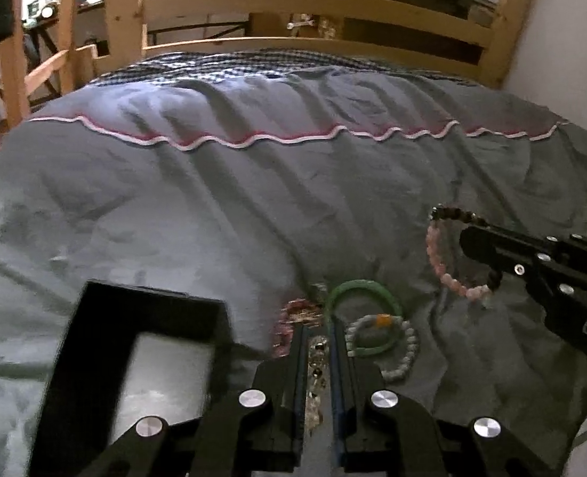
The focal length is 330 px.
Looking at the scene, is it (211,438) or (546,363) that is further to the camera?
(546,363)

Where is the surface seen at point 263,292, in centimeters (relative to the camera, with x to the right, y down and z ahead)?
(-2.7, 4.8, 28.8)

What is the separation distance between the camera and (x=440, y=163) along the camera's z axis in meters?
0.430

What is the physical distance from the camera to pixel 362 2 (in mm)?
675

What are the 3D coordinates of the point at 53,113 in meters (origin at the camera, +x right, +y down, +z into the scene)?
(-0.308, -0.163, 0.315)

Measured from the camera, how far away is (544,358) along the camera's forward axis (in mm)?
245

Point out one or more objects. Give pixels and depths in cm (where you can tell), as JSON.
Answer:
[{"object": "open black jewelry box", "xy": [136, 357], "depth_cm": 24.3}, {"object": "grey duvet", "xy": [216, 203], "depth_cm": 34.0}, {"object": "green bangle", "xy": [366, 299]}]

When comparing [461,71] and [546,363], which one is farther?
[461,71]

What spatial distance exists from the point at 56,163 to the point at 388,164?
0.395m

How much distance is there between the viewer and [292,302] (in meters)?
0.287

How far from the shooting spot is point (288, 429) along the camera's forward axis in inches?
2.61

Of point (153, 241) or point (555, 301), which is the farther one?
point (153, 241)

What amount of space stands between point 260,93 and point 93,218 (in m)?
0.343

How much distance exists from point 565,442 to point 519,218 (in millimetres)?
267

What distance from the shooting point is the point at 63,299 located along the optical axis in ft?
0.763

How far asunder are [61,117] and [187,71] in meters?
0.446

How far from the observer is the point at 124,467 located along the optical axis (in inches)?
1.88

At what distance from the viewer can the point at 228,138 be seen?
41.9cm
